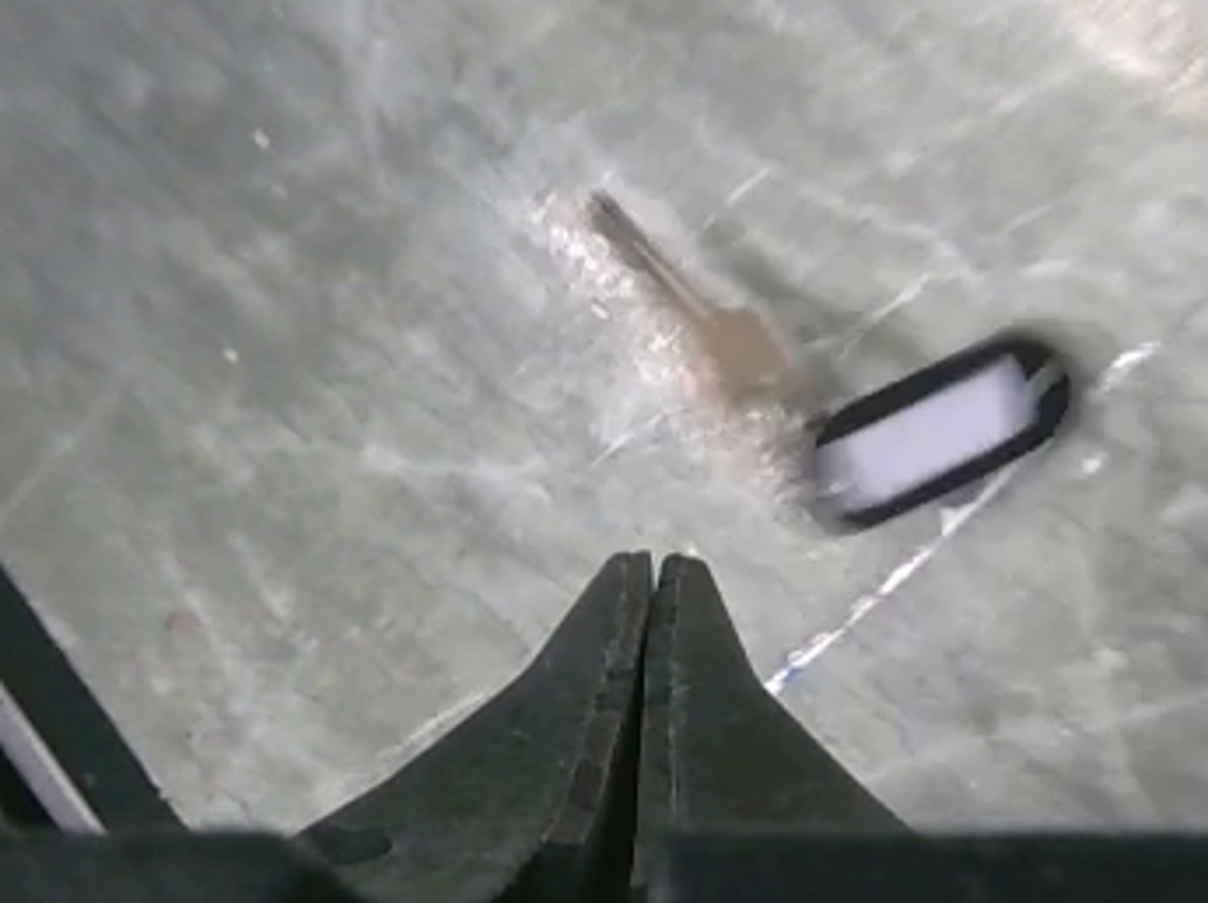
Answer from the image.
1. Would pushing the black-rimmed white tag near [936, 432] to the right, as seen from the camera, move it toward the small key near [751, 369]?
no
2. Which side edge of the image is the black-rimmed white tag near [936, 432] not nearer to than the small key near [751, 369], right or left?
left
